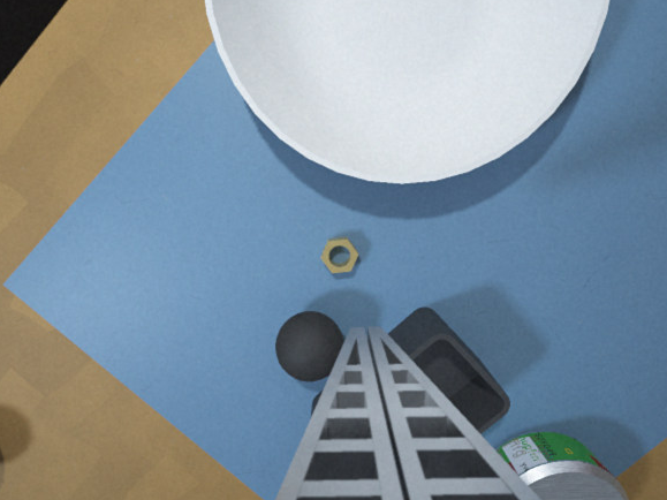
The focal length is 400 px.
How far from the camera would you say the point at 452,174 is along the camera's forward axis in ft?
0.639

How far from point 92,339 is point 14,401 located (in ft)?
0.237

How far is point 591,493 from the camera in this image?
0.234 meters

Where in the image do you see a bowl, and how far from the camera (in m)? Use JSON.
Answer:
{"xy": [406, 58], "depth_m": 0.215}

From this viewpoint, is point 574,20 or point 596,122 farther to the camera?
point 596,122

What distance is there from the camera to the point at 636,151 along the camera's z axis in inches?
9.02

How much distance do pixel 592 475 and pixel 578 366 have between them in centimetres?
6.1

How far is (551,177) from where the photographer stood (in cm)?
23.2

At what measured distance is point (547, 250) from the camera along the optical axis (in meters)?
0.241

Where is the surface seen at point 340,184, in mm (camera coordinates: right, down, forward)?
(4, -39, 233)

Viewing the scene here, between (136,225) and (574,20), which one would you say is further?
(136,225)

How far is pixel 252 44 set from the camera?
0.197 meters

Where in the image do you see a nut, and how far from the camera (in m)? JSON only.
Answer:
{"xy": [334, 265], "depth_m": 0.233}

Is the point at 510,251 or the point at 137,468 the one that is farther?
the point at 137,468

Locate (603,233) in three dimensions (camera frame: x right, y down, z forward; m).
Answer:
(0.163, -0.010, 0.239)

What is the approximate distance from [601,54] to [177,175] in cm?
25.0

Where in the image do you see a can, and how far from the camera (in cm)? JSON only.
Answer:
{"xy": [566, 476], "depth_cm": 23.2}

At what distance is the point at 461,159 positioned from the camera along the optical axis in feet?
0.650

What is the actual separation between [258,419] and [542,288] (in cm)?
20.0

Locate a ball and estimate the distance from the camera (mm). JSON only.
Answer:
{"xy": [309, 346], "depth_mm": 212}

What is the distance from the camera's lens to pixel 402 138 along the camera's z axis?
213mm
